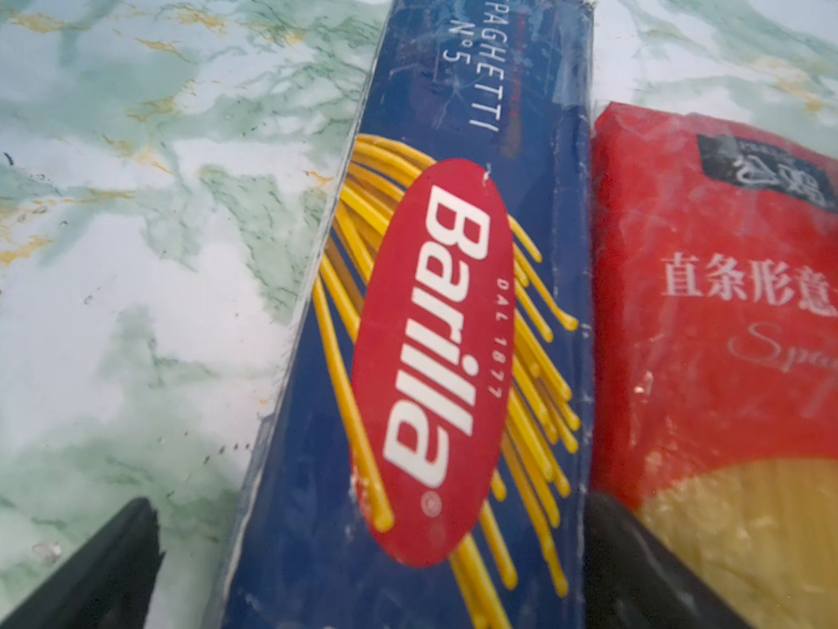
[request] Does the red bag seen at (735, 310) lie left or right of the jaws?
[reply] Right
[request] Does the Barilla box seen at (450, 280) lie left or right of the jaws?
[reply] Right
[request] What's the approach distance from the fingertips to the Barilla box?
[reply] 3 centimeters
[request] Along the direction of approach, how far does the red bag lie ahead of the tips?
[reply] 3 centimeters
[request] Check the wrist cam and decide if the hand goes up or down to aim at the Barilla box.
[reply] Up
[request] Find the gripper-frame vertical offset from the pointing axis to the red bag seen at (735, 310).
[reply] 3 centimeters up
